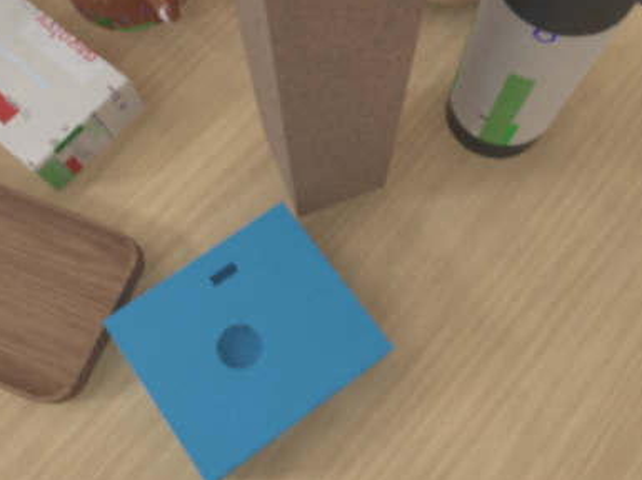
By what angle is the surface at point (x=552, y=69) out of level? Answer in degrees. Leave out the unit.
90
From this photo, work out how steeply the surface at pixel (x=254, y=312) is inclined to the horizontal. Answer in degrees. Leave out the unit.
0
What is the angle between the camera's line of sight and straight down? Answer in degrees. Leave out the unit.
19
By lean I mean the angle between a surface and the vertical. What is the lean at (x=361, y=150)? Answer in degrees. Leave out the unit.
0
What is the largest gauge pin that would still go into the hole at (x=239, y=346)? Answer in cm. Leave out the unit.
2.0
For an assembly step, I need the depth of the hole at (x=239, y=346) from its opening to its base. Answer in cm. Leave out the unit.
0.8
